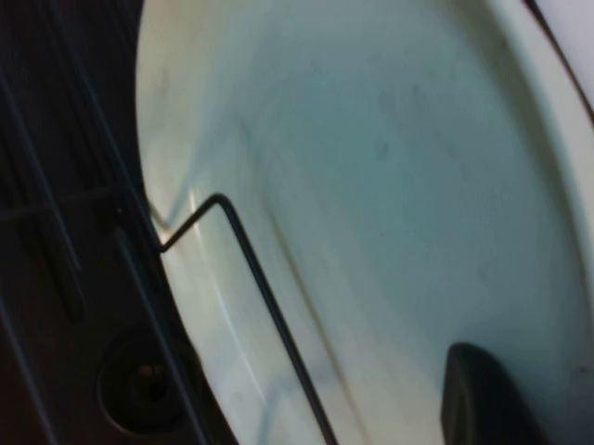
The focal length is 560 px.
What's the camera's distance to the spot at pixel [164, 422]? 25.2 centimeters
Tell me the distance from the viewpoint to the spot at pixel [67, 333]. 24.6 centimeters
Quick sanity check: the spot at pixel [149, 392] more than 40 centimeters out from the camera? nope
